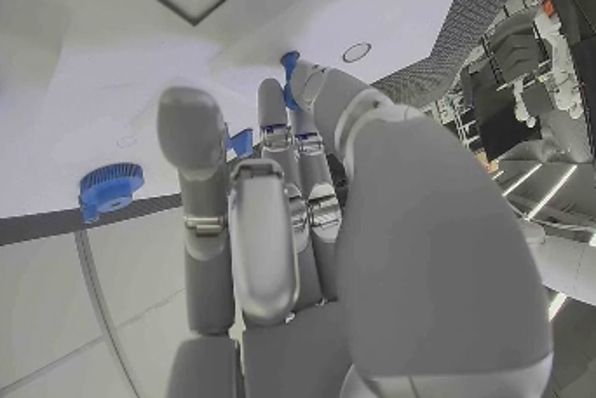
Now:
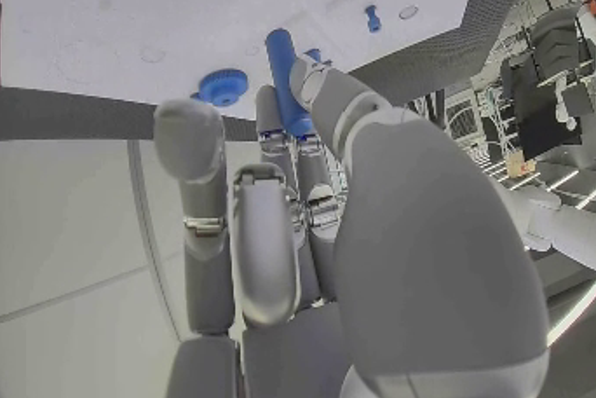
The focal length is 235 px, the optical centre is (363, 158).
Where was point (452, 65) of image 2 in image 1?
[415, 95]
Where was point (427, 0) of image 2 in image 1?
[386, 34]
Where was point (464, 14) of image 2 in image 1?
[436, 42]
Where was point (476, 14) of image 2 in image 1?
[450, 40]
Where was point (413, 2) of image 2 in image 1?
[364, 39]
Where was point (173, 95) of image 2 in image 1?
[60, 202]
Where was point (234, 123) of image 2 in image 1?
[155, 201]
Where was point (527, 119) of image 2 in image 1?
[487, 121]
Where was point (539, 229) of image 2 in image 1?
hidden
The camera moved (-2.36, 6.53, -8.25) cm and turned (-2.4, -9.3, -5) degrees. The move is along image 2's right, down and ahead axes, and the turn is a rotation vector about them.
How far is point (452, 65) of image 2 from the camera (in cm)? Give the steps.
Same point in image 1: (415, 95)
Lens distortion: too large to triangulate
Estimated depth ≈ 49.3 cm
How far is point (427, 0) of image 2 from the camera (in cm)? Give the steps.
Same point in image 1: (386, 34)
Lens distortion: too large to triangulate
Estimated depth ≈ 23.5 cm
